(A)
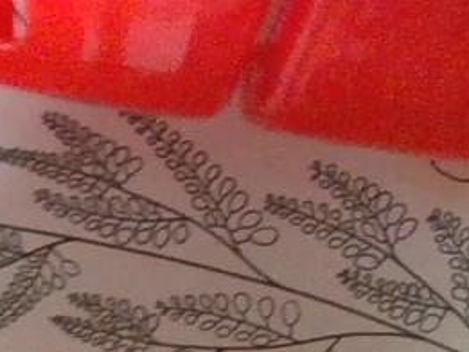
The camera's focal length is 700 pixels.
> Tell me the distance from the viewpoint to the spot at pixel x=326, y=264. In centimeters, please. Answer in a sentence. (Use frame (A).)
Along the camera's viewing axis, the spot at pixel x=326, y=264 is 8.9 centimeters out.
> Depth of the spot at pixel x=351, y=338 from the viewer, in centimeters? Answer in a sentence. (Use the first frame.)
From the lens, the spot at pixel x=351, y=338 is about 9.1 centimeters away.
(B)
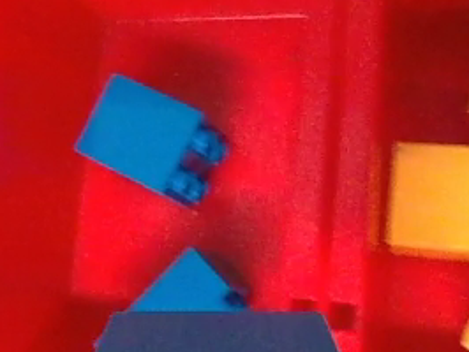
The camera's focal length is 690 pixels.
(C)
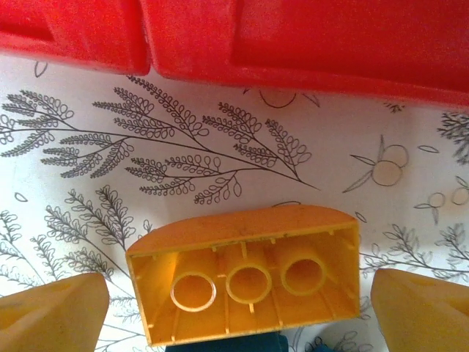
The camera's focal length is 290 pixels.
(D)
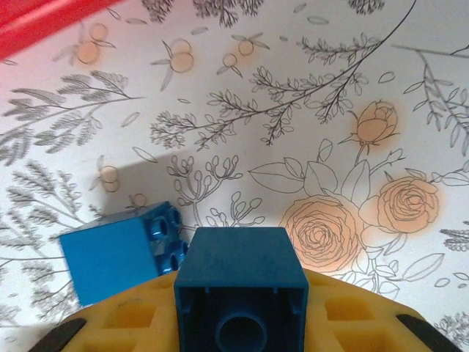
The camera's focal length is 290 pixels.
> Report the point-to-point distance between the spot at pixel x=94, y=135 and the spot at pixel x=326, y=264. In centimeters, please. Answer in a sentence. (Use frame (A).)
As the crow flies, the spot at pixel x=94, y=135 to the spot at pixel x=326, y=264 is 3.3 centimeters.
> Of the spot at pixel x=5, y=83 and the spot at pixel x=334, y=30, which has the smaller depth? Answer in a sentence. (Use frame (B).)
Of the two, the spot at pixel x=5, y=83 and the spot at pixel x=334, y=30, the one nearest the camera is the spot at pixel x=334, y=30.
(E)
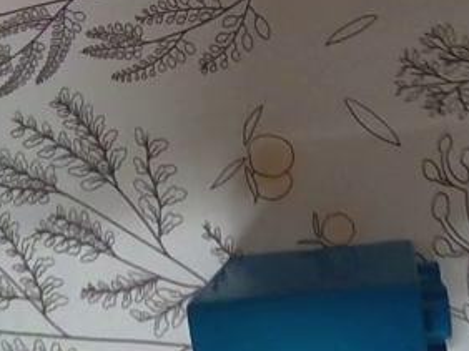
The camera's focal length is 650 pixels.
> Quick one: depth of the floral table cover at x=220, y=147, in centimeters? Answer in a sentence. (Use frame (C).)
From where the picture was taken, the floral table cover at x=220, y=147 is about 9.4 centimeters away.
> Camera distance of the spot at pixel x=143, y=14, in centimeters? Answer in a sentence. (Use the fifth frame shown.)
The spot at pixel x=143, y=14 lies at roughly 13.6 centimeters from the camera.
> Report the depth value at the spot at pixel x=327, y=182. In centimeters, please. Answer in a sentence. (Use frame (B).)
The image puts the spot at pixel x=327, y=182 at a depth of 17.5 centimeters.
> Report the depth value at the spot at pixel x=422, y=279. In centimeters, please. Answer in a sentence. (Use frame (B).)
The spot at pixel x=422, y=279 lies at roughly 23.6 centimeters from the camera.
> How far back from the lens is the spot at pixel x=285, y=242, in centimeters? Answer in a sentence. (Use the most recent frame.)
Along the camera's viewing axis, the spot at pixel x=285, y=242 is 13.5 centimeters out.
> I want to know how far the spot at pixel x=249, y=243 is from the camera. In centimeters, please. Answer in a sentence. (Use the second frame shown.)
The camera sees the spot at pixel x=249, y=243 at a depth of 25.5 centimeters.
